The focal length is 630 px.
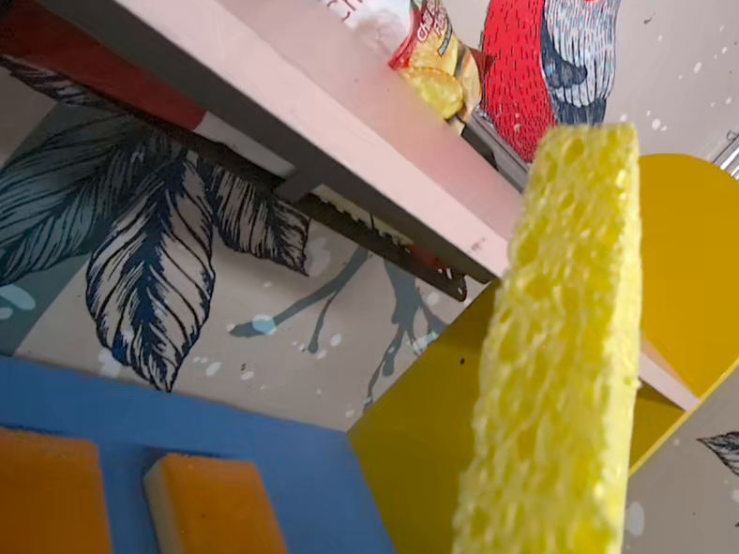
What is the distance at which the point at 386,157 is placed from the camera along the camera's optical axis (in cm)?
19.2

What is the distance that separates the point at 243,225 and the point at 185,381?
0.166 m

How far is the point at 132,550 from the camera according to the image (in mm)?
404

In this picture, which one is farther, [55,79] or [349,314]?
[349,314]

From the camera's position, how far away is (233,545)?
1.384 ft

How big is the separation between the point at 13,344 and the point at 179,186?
16.2 cm

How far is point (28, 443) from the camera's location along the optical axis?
1.251ft

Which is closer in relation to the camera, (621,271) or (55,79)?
(621,271)

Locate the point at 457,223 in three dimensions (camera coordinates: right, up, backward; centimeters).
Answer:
(3.0, 1.7, -21.6)

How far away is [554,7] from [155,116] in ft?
1.279

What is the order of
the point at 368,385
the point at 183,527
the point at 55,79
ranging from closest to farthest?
1. the point at 183,527
2. the point at 55,79
3. the point at 368,385

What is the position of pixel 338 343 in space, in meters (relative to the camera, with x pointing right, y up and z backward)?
(-0.025, -0.064, -0.736)

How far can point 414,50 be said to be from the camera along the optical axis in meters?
0.392

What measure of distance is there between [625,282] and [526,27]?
21.13 inches

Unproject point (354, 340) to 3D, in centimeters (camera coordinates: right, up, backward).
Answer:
(-0.9, -6.3, -74.4)

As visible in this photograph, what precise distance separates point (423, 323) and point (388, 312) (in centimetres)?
5.8

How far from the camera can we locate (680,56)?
0.648 metres

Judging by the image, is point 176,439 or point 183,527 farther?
point 176,439

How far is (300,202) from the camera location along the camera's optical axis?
38.7 centimetres

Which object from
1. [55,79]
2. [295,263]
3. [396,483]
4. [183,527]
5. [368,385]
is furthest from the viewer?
[368,385]

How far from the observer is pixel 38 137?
0.484m

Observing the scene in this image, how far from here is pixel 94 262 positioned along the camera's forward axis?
1.842 ft

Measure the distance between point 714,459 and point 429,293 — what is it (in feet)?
1.295
